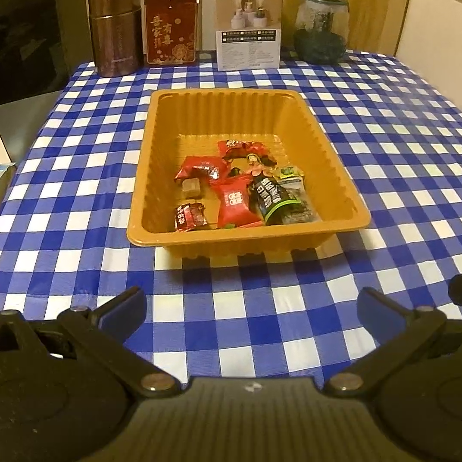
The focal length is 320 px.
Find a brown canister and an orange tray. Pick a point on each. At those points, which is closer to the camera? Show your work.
Brown canister: pixel (115, 5), depth ≈ 50.4 cm
Orange tray: pixel (187, 122), depth ≈ 45.1 cm
Comparison: 45.1 < 50.4
Answer: orange tray
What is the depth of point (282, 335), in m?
0.27
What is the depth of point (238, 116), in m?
0.46
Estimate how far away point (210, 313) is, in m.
0.28
